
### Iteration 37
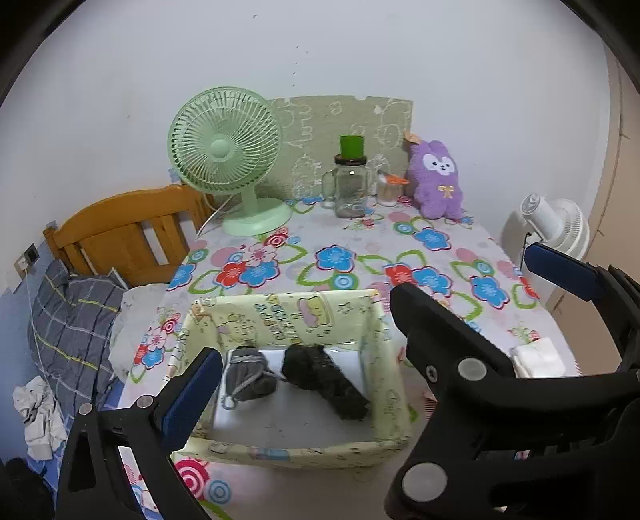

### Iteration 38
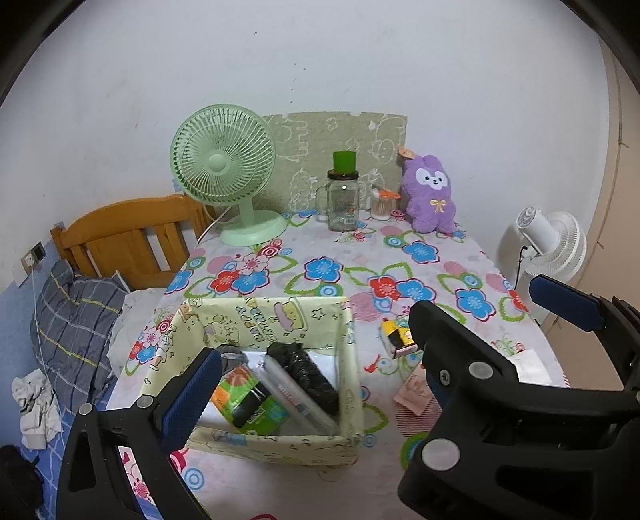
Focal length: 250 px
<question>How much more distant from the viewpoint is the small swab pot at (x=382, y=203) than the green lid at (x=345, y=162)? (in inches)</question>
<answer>4.2 inches</answer>
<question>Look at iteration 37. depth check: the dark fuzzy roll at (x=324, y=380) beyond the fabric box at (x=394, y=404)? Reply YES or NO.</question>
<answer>YES</answer>
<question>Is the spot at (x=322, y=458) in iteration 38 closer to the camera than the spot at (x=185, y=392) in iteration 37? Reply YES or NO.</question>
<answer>NO</answer>
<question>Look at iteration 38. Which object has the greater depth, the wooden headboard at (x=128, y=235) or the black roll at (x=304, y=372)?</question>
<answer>the wooden headboard</answer>
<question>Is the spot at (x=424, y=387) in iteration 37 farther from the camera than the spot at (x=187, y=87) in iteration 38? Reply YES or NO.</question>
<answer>NO</answer>
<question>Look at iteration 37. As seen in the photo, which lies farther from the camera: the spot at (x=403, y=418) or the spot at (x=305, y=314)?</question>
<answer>the spot at (x=305, y=314)</answer>
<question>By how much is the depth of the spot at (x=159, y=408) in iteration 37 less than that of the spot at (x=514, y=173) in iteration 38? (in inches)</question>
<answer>20.6 inches</answer>
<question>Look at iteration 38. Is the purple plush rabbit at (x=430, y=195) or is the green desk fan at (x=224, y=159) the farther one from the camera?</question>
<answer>the purple plush rabbit</answer>
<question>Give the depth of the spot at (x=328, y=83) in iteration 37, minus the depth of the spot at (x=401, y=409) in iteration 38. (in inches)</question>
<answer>8.3 inches</answer>
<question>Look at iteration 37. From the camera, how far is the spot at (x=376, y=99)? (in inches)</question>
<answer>19.2 inches</answer>
